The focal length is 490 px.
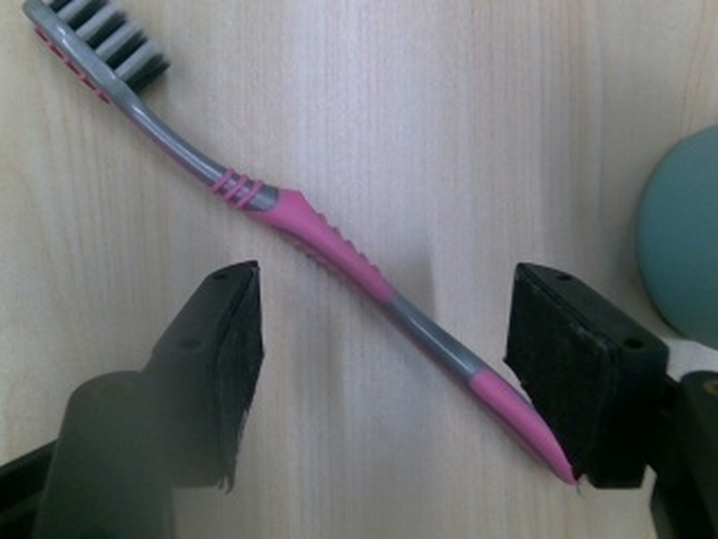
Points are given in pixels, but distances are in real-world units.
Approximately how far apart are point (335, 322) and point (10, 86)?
0.320 feet

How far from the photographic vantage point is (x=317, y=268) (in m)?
0.130

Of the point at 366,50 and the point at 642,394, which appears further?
the point at 366,50

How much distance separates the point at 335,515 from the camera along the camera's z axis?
0.444 feet

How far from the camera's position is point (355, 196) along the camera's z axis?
0.433ft

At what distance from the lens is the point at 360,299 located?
0.133 meters

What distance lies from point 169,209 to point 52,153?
30 mm

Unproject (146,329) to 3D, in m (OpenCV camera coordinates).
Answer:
(-0.054, 0.015, 0.121)

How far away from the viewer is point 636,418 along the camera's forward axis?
7.0 cm

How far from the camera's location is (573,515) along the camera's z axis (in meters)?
0.152

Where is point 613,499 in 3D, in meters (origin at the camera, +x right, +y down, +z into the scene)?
(0.080, 0.072, 0.154)

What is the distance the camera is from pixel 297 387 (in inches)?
5.15

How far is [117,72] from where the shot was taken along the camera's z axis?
0.107 metres

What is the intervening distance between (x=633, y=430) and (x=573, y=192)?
91 mm

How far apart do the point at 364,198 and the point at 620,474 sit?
0.086m

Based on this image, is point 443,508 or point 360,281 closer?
point 360,281

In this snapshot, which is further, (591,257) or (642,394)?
(591,257)
